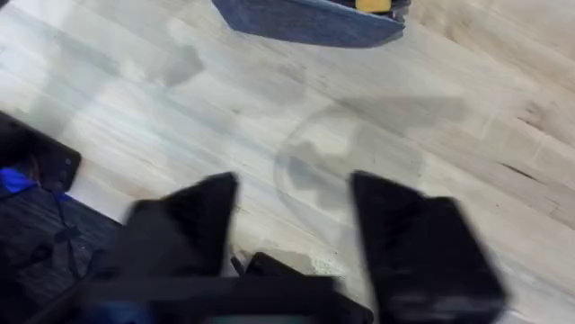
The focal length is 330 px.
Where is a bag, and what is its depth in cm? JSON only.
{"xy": [309, 21], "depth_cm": 37.0}
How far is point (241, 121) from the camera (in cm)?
46.2
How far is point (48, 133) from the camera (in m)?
0.494
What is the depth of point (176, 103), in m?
0.467
